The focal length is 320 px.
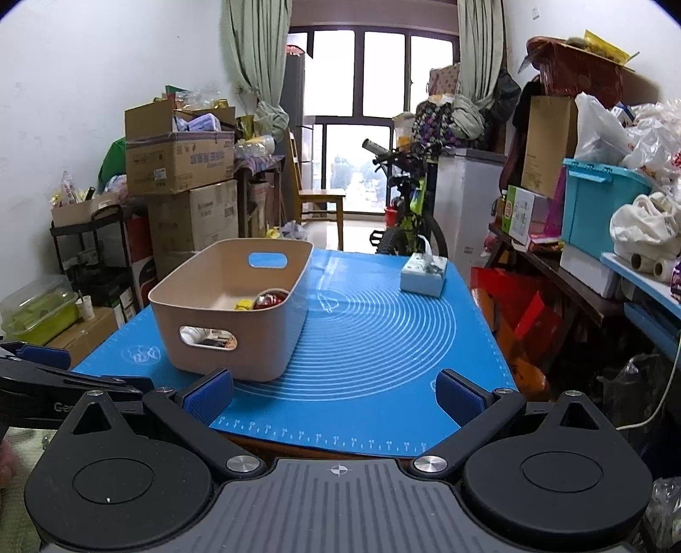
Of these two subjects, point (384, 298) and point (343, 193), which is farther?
point (343, 193)

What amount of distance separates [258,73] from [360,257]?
1.801 metres

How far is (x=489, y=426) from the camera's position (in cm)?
7.0

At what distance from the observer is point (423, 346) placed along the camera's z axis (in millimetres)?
495

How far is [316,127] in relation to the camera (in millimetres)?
3012

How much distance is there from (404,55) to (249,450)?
3.681 meters

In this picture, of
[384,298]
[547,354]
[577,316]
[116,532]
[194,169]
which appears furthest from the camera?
[194,169]

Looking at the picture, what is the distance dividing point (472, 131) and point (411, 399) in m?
2.031

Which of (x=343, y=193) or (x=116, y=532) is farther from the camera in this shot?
(x=343, y=193)

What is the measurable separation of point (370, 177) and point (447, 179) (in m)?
1.614

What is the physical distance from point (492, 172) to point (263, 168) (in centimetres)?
121.8

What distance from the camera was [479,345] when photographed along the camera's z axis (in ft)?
1.633

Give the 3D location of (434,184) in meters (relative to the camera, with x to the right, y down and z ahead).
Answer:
(0.681, -0.831, 2.075)

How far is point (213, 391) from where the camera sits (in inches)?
4.41

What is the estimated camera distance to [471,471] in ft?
0.174

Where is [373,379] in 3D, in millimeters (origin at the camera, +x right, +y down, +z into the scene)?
(48, 104, 420)

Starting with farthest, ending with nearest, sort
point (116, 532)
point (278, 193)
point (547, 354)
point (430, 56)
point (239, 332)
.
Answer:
point (430, 56) > point (278, 193) > point (547, 354) > point (239, 332) > point (116, 532)

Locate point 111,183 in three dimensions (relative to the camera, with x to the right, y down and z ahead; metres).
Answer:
(-1.049, -0.549, 1.125)

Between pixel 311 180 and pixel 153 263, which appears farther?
pixel 311 180

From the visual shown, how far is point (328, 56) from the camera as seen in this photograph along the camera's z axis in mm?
2669

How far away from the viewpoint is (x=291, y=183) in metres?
2.215

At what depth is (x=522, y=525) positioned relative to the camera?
0.119 feet

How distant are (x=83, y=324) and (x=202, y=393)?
117.2 centimetres
